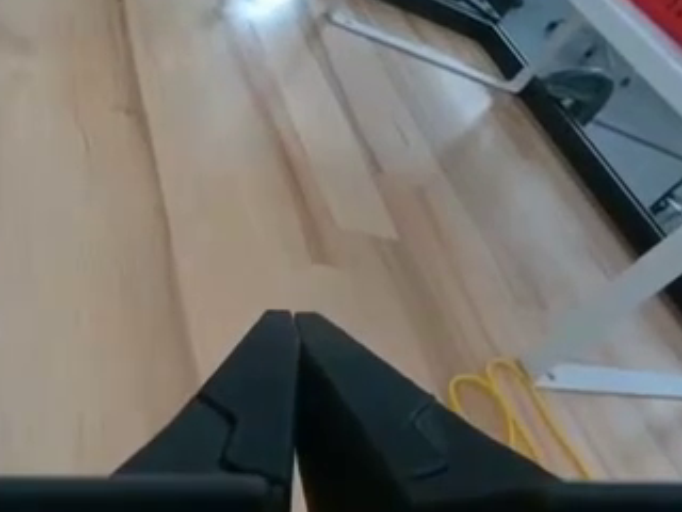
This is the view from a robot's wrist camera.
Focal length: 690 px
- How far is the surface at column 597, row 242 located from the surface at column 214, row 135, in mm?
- 307 mm
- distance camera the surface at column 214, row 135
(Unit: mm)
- 329 mm
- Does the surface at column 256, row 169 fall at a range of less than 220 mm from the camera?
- no
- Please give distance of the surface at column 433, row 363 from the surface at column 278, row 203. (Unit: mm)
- 99 mm
